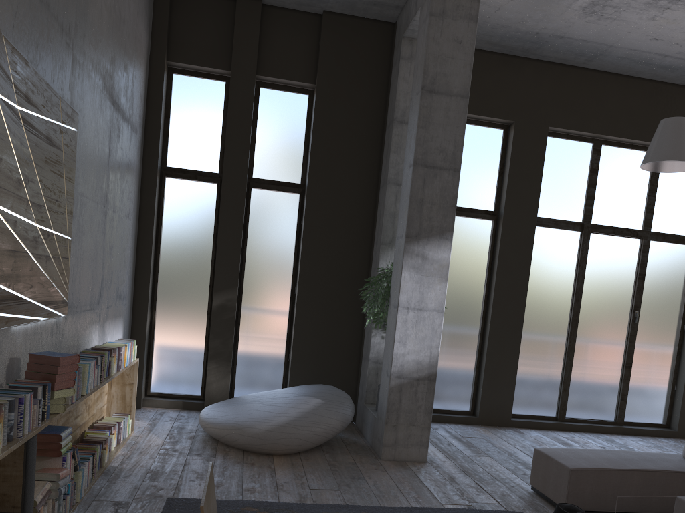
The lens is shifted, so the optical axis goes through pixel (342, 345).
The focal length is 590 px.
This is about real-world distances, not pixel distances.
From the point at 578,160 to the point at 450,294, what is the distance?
8.84 ft

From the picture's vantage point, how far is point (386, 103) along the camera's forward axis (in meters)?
7.44

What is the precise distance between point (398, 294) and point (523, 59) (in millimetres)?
4319

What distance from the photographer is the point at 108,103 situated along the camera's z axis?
17.3ft

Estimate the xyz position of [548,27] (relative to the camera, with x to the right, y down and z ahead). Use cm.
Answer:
(248, -383, 707)

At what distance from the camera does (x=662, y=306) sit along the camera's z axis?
8.92 meters

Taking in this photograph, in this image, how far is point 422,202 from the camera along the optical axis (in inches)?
234

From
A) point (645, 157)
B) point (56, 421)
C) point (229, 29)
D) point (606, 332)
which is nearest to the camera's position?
point (56, 421)

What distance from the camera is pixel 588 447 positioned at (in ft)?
25.4

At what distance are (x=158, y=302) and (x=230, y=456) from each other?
2.77 m

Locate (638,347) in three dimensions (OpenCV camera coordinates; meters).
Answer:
(4.51, 0.04, 8.93)

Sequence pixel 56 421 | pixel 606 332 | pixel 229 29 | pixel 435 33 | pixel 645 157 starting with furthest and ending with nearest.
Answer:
pixel 606 332 → pixel 229 29 → pixel 435 33 → pixel 645 157 → pixel 56 421

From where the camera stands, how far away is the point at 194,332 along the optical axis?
7685 millimetres

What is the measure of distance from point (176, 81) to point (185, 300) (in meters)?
2.74

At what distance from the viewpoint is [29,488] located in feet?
10.7

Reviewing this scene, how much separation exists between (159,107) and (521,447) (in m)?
6.06

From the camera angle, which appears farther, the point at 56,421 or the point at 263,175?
the point at 263,175

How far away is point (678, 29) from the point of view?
6.80m

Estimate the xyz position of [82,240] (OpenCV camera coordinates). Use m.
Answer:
(-2.15, -0.87, 4.84)

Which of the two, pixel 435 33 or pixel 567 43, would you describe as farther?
pixel 567 43

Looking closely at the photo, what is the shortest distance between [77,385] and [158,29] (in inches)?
196

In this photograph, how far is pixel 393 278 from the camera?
6289 mm
